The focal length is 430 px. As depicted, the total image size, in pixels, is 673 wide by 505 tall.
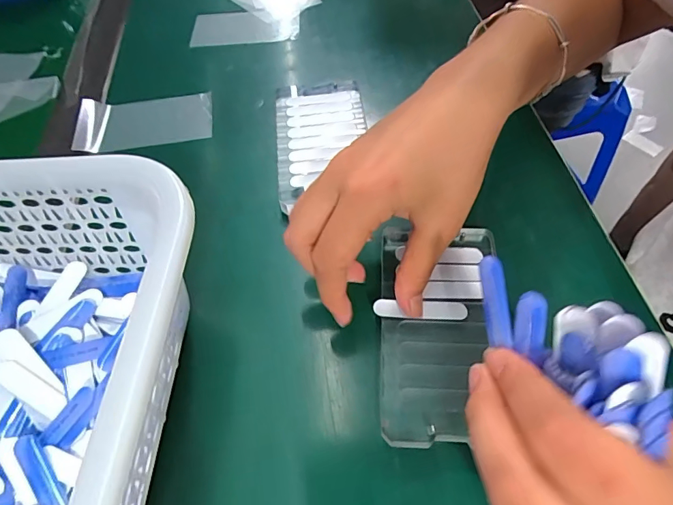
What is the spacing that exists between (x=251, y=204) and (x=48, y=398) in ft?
0.51

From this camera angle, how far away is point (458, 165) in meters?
0.20

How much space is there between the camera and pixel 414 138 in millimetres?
197

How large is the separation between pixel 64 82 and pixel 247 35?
166 millimetres

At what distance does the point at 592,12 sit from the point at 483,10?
26.4 cm

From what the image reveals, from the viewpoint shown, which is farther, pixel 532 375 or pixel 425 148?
pixel 425 148

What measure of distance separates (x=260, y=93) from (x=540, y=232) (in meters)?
0.25

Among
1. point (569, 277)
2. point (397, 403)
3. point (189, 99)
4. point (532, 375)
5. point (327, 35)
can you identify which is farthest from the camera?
point (327, 35)

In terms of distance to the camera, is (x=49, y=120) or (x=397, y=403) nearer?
(x=397, y=403)

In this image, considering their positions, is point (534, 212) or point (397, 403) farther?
point (534, 212)

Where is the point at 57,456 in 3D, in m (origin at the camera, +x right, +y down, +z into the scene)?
(-0.126, 0.092, 0.207)

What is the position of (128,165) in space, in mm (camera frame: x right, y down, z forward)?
(-99, -42, 209)

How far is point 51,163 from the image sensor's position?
21.4cm

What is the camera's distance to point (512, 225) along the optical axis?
280mm

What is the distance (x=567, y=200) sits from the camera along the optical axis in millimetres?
269

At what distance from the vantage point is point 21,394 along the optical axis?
0.21m

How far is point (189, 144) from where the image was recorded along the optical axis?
33.8cm

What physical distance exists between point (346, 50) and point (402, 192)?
0.26 metres

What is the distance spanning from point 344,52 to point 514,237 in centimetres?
23.8

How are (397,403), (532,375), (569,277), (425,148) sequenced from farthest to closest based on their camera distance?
(569,277) → (397,403) → (425,148) → (532,375)

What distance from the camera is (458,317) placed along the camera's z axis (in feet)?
0.79

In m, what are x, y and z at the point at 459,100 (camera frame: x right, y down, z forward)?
(0.060, -0.074, 0.204)

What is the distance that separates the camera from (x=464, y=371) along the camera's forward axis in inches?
8.77
